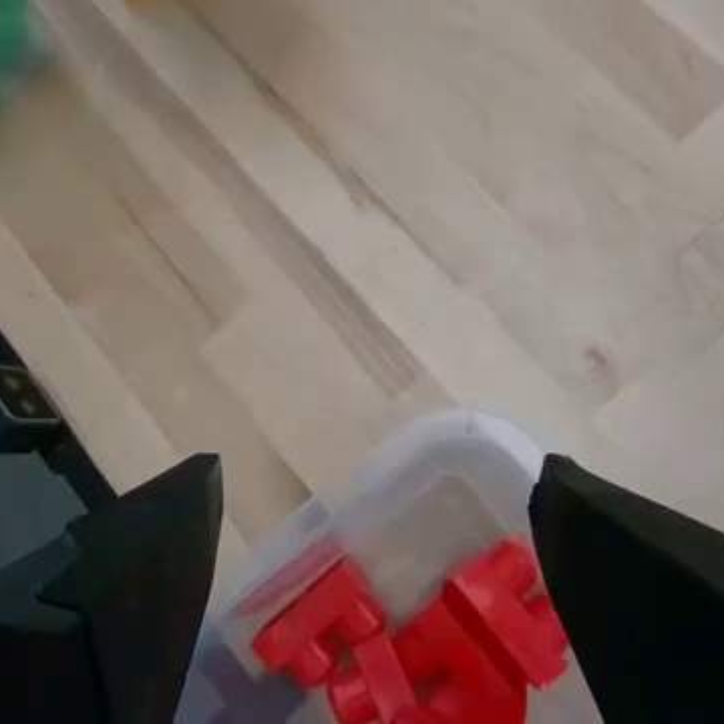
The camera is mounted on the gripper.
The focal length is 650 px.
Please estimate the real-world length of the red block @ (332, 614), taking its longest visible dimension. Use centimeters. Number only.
6.3
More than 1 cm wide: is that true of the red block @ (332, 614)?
yes
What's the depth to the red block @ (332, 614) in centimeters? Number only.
32.6
